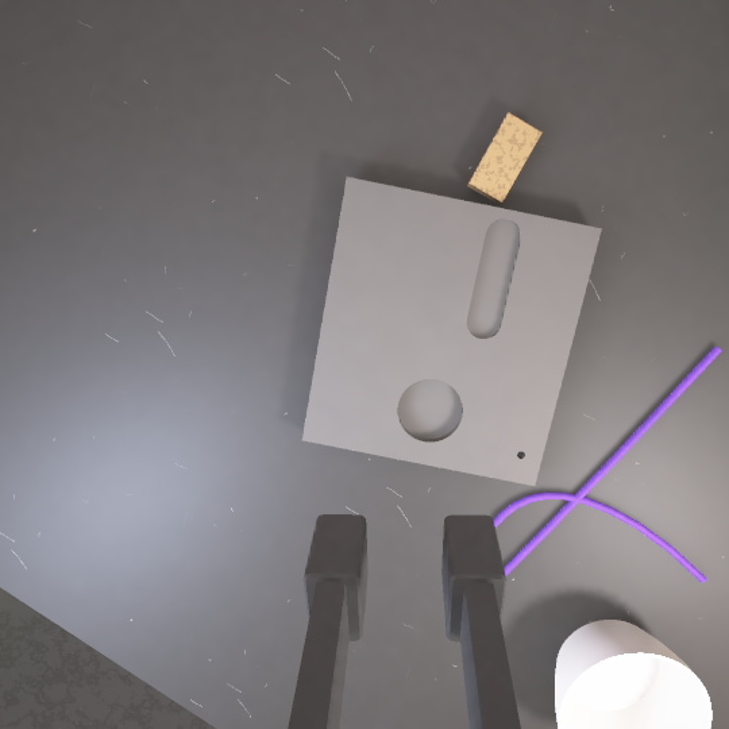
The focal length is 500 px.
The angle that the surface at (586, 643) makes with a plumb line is 15 degrees.
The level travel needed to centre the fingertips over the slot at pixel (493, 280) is 3.1 in.
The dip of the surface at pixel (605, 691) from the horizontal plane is 0 degrees.
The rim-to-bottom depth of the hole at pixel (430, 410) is 0.3 in.
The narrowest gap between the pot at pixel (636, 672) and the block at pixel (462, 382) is 5.5 in.
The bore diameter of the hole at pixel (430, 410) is 2.0 in.
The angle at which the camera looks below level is 79 degrees.
